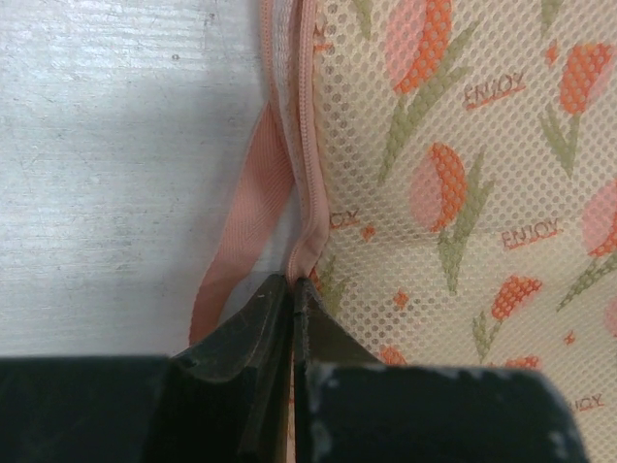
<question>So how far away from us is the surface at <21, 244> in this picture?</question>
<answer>Roughly 4.8 inches.</answer>
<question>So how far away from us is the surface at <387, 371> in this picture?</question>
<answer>Roughly 1.3 inches.</answer>
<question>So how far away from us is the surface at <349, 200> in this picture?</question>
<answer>Roughly 5.2 inches.</answer>
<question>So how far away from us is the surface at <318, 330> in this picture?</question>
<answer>Roughly 3.7 inches.</answer>
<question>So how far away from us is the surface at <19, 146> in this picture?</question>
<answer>Roughly 4.5 inches.</answer>
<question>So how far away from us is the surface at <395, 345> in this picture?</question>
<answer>Roughly 5.9 inches.</answer>
